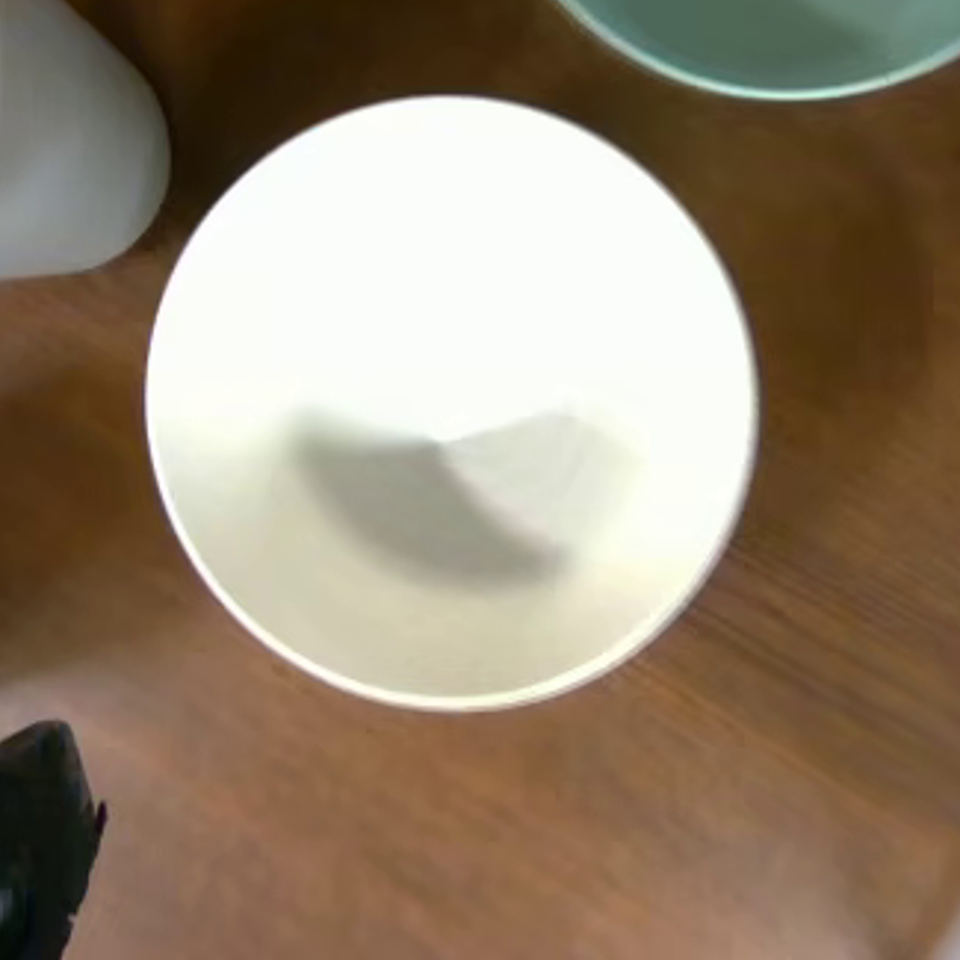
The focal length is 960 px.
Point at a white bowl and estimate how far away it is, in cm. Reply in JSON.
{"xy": [453, 394], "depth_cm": 23.4}
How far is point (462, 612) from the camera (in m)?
0.23
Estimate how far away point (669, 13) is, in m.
0.22
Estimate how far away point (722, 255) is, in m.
0.23
